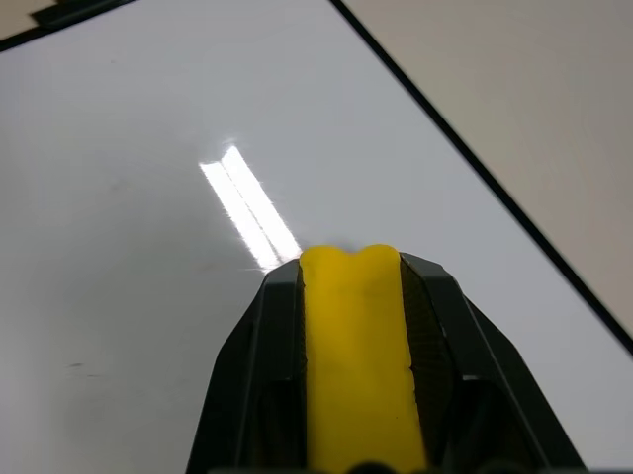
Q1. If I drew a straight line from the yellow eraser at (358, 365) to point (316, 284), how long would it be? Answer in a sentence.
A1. My estimate is 0.021 metres.

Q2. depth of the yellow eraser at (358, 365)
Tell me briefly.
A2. 0.080 metres, roughly.

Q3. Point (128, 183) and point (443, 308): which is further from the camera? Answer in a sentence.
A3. I think point (128, 183).

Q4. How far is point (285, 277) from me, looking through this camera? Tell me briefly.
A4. Roughly 0.086 metres from the viewpoint.

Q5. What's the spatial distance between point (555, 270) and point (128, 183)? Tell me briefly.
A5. About 0.133 metres, straight-line.

